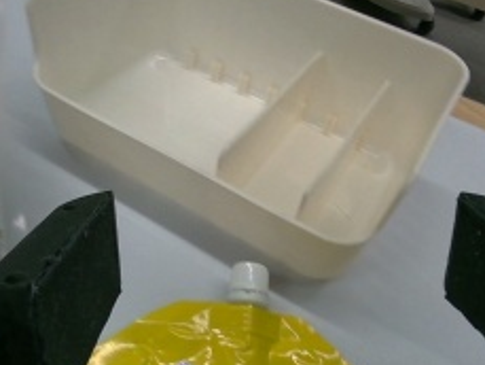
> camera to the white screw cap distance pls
roughly 22.6 cm
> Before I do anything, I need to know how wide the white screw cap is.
roughly 1.8 cm
